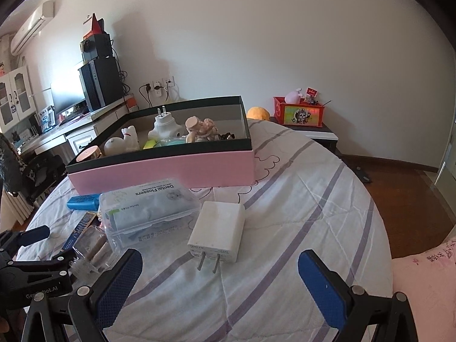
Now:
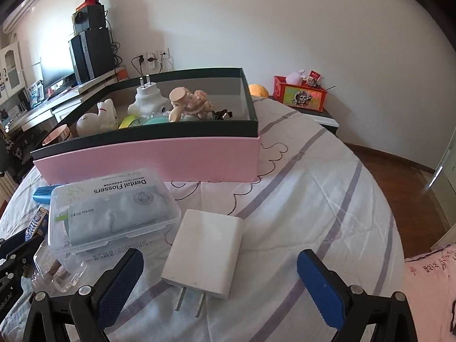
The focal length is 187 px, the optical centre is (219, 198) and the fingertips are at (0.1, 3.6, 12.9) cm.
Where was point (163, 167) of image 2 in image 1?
[182, 177]
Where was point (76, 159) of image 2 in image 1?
[107, 173]
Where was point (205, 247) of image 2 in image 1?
[218, 222]
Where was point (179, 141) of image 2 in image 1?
[194, 157]
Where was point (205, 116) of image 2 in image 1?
[213, 139]
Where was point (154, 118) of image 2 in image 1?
[172, 141]
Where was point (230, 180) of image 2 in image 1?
[235, 185]
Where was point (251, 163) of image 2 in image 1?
[249, 170]
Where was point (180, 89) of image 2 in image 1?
[193, 118]
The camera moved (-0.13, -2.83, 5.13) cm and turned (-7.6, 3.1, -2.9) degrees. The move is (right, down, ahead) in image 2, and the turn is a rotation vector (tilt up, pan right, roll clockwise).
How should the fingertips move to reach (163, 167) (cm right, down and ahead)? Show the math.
Same point in image 1: (182, 177)
Lens distortion: small
Without the rotation = (182, 177) rotated by (7.6, -3.1, 2.9) degrees = (172, 149)
Shift in y = 149 − 167 = -18 px
Pixels from centre = 149 − 198 = -49 px
Depth = (focal length × move down − pixels from centre × move ahead) / shift = (187 × (-2.83) − (-49) × 5.13) / (-18) = (-529.21 − (-251.37)) / (-18) = -277.84 / (-18) = 15.4 cm
Right of the camera ≈ -4.8 cm
Down from the camera ≈ -2.7 cm
Offset = (right, down, depth) − fingertips = (-4.8, -2.7, 15.4) − (0.1, 3.6, 12.9) = (-4.9, -6.3, 2.5) cm
Is that point where the fingertips would close? no
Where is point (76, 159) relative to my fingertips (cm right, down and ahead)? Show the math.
Same point in image 1: (107, 173)
Lens distortion: too large to triangulate
Depth by eye ≈ 14.8 cm
Right of the camera ≈ -14.7 cm
Down from the camera ≈ -4.1 cm
Offset = (right, down, depth) − fingertips = (-14.7, -4.1, 14.8) − (0.1, 3.6, 12.9) = (-14.8, -7.7, 1.9) cm
Is that point where the fingertips would close? no
